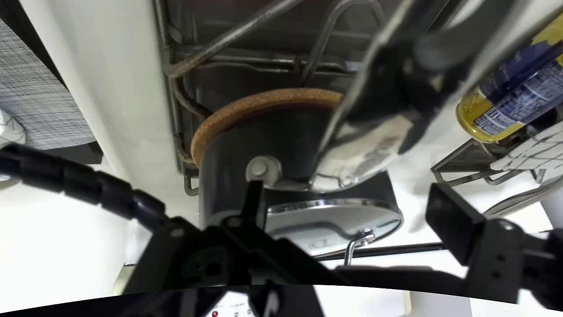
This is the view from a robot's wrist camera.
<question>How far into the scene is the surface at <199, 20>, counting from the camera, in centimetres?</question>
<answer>23.7 cm.</answer>
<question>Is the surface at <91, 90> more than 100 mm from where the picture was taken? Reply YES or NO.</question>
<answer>YES</answer>
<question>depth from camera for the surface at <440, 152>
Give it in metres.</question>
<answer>Close to 0.462 m.</answer>
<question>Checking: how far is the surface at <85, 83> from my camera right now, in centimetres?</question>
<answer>The camera is 27.0 cm from the surface at <85, 83>.</answer>
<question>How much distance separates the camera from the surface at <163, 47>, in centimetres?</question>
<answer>That's 24.4 cm.</answer>
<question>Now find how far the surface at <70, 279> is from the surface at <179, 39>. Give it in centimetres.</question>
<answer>Estimated: 61.2 cm.</answer>
